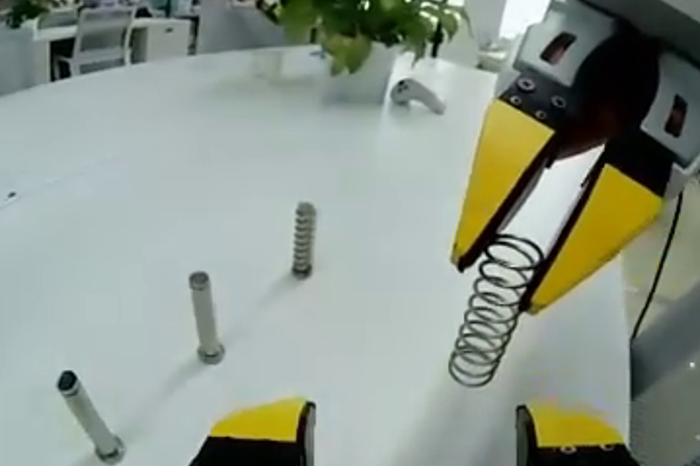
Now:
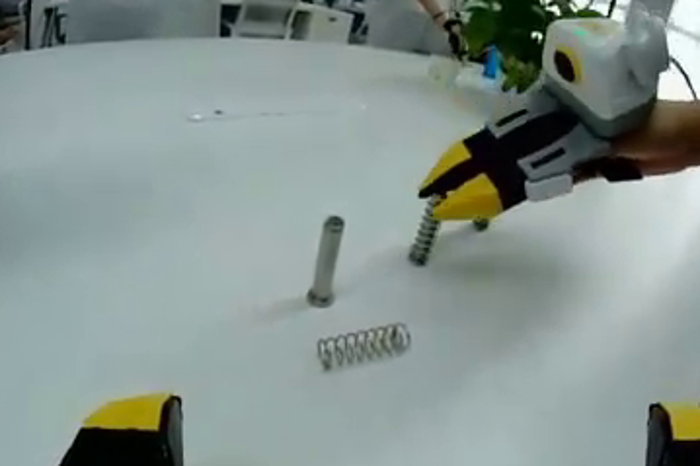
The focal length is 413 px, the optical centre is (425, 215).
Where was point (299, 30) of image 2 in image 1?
[137, 49]
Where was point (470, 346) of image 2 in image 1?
out of view
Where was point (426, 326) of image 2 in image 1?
hidden
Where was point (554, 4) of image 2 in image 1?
out of view
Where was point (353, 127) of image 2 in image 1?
[156, 168]
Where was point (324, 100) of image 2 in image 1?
[129, 139]
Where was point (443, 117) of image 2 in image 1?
[266, 123]
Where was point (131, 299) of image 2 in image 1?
out of view
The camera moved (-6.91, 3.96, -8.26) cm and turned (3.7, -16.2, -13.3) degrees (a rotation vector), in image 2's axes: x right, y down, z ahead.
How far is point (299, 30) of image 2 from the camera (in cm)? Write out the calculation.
In image 1: (137, 49)
Lens distortion: too large to triangulate
Depth ≈ 284.3 cm
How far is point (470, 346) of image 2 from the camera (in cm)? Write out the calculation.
In image 1: out of view, so can't triangulate
Depth ≈ 24.6 cm
